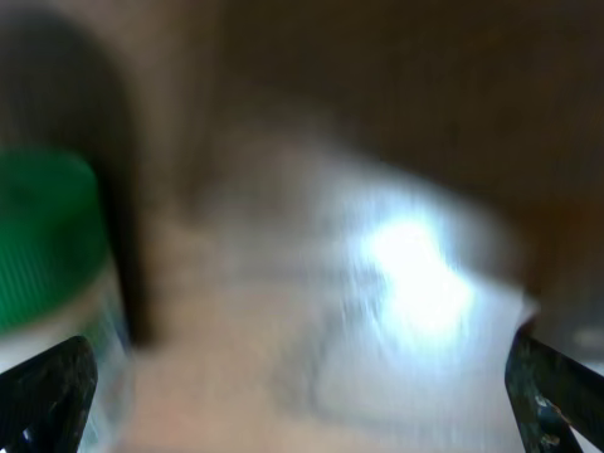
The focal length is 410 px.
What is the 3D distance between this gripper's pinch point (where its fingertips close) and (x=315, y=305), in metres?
0.023

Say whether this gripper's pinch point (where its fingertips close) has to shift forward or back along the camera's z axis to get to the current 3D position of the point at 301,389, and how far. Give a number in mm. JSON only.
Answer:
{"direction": "forward", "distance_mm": 34}

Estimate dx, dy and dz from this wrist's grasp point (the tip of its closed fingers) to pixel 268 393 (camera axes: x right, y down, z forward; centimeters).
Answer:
(-0.9, 2.1, 4.1)

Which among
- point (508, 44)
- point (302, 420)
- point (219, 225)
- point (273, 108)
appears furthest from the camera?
point (302, 420)

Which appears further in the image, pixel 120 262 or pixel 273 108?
pixel 120 262

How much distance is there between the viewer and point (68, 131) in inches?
4.81

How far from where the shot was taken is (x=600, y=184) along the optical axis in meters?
0.076

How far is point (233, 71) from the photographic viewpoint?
0.309ft

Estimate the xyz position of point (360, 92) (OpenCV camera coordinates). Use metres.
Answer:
(0.012, -0.028, 0.086)

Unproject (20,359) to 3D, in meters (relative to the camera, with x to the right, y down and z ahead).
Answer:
(-0.063, 0.030, 0.090)

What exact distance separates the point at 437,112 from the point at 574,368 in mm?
56

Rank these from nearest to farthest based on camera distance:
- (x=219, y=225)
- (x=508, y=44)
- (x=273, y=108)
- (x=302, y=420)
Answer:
(x=508, y=44) < (x=273, y=108) < (x=219, y=225) < (x=302, y=420)

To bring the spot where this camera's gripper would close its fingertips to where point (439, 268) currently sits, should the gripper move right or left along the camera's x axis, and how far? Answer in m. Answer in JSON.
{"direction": "right", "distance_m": 0.034}

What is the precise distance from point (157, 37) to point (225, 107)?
0.024 metres

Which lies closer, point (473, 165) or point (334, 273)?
point (473, 165)

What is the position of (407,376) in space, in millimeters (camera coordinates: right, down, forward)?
(29, 41, 111)

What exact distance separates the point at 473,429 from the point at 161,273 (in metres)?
0.102

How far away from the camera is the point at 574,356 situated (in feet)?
0.300

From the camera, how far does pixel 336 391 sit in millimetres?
124

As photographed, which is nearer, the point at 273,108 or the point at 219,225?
the point at 273,108

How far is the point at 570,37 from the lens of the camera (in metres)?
0.069

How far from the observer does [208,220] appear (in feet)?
0.379

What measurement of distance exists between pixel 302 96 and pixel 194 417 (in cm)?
13.1

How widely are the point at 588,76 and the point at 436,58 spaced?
2.6 centimetres

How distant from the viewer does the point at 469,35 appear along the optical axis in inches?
2.92

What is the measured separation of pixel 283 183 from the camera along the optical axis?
0.333ft

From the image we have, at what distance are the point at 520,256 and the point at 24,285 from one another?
4.17 inches
